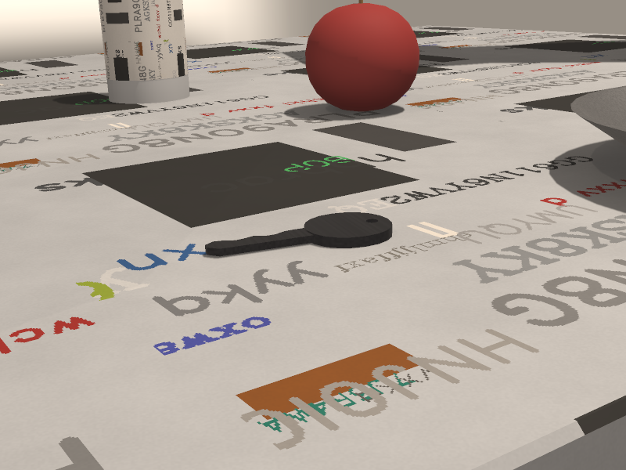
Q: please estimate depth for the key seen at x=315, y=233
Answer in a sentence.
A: The scene depth at the key seen at x=315, y=233 is 25.8 cm.
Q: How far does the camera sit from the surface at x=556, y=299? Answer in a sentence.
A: In camera coordinates, the surface at x=556, y=299 has a depth of 21.0 cm.
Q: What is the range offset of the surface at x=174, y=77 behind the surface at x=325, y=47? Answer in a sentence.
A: Compared with the surface at x=325, y=47, the surface at x=174, y=77 is farther from the lens by 9.6 cm.
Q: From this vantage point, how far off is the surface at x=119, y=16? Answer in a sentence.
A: Relative to the camera, the surface at x=119, y=16 sits at a depth of 54.3 cm.
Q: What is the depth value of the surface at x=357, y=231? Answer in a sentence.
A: Along the camera's viewing axis, the surface at x=357, y=231 is 25.9 cm out.
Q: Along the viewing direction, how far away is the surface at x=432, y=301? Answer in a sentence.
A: Relative to the camera, the surface at x=432, y=301 sits at a depth of 21.1 cm.
